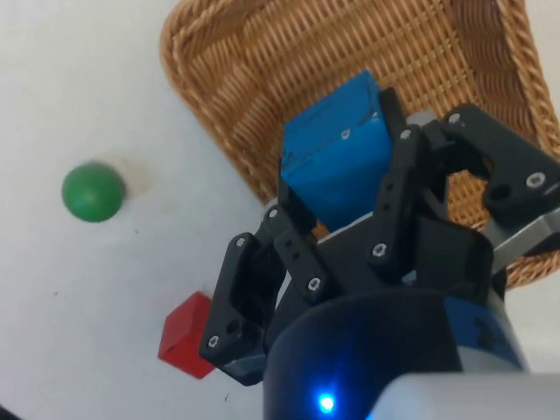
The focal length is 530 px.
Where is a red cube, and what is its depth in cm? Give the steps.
Location: (184, 328)
Edge pixels: (183, 302), (186, 371)
Apparent size = √((186 - 183)² + (371 - 302)²) = 69 px
Physical size ≈ 6.2 cm
Distance = focal length × physical size / apparent size = 530 × 6.2 / 69 = 47.6 cm
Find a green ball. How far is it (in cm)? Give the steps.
Location: (94, 192)
Edge pixels: (66, 206), (121, 178)
Apparent size = √((121 - 66)² + (206 - 178)²) = 62 px
Physical size ≈ 4.4 cm
Distance = focal length × physical size / apparent size = 530 × 4.4 / 62 = 37.6 cm
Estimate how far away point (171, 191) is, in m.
0.431
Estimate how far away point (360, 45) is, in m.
0.346
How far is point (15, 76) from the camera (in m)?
0.372
